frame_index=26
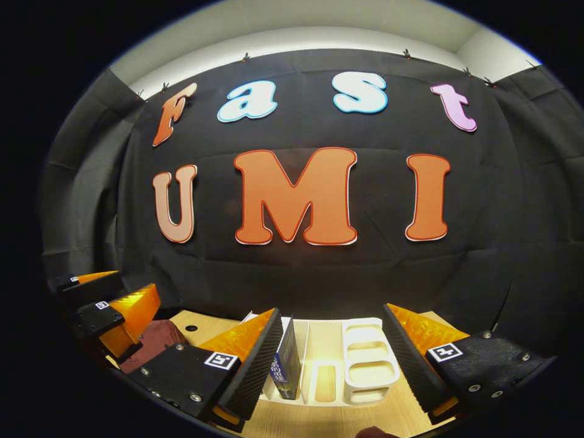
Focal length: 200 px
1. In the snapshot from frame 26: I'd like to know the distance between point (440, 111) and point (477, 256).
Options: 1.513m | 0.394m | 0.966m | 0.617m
0.617m
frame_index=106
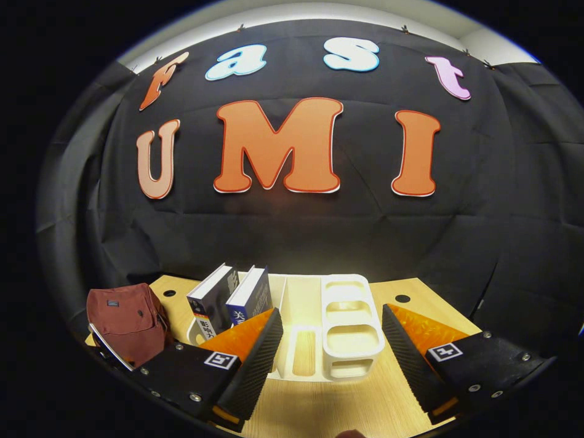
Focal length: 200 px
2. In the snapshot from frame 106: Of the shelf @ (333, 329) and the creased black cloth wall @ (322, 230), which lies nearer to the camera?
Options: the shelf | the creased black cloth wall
the shelf
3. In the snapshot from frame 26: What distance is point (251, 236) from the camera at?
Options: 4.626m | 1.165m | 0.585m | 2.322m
0.585m
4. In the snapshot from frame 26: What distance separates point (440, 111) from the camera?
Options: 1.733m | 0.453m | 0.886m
0.453m
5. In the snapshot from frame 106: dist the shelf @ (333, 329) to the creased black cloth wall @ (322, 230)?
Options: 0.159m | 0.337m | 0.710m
0.337m
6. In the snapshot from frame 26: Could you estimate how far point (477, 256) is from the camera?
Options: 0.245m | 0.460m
0.460m
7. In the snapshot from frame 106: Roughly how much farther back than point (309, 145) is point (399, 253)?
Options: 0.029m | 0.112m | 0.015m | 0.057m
0.112m
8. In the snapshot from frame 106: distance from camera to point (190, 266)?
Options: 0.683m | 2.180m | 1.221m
0.683m
